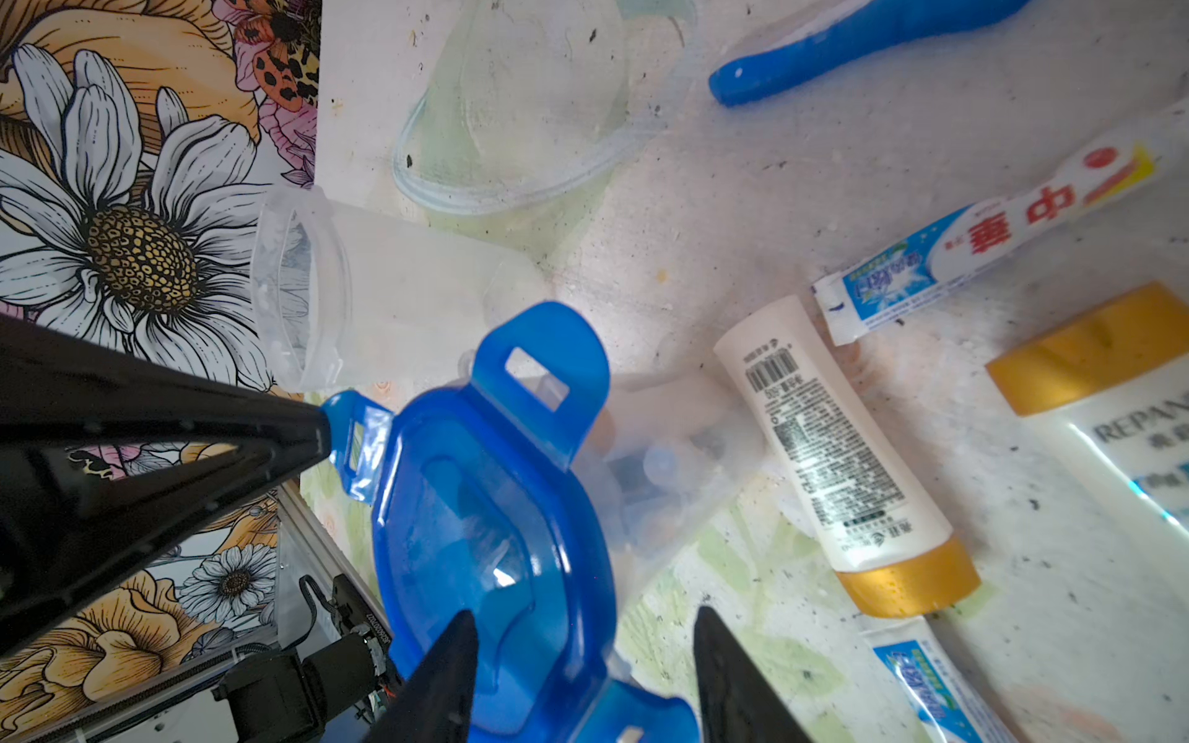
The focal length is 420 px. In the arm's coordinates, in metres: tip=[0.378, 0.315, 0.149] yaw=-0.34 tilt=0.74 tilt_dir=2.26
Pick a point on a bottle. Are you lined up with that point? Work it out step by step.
Bottle: at (898, 555)
Spot straight below the gripper: (585, 625)
Error right in the picture ~ 0.056 m
Error up in the picture ~ -0.012 m, ignoring height (the point only appears above the landing spot because of the viewpoint)
Picture right, in the arm's axes = (cos(yaw), sin(yaw)) = (cos(-0.34), sin(-0.34)) = (0.943, -0.333)
Picture up, in the arm's axes = (-sin(yaw), cos(yaw)) = (0.333, 0.943)
Move = error right * picture right + error up * picture up = 0.056 * (0.943, -0.333) + (-0.012) * (0.333, 0.943) = (0.049, -0.030) m
Goal = tip + move = (0.378, 0.315) + (0.049, -0.030) = (0.427, 0.285) m
Length of the move = sqrt(0.049**2 + (-0.030)**2) = 0.057 m
Lined up (within 0.02 m)? 0.057 >= 0.02, so no
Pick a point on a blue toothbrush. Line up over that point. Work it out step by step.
Blue toothbrush: at (823, 37)
Spot straight below the gripper: (585, 625)
Error right in the picture ~ 0.020 m
Error up in the picture ~ 0.169 m
Picture right, in the arm's axes = (cos(yaw), sin(yaw)) = (cos(-0.34), sin(-0.34)) = (0.943, -0.333)
Picture up, in the arm's axes = (-sin(yaw), cos(yaw)) = (0.333, 0.943)
Move = error right * picture right + error up * picture up = 0.020 * (0.943, -0.333) + 0.169 * (0.333, 0.943) = (0.075, 0.153) m
Goal = tip + move = (0.378, 0.315) + (0.075, 0.153) = (0.453, 0.468) m
Length of the move = sqrt(0.075**2 + 0.153**2) = 0.170 m
Already lined up (within 0.02 m)? 0.170 >= 0.02, so no
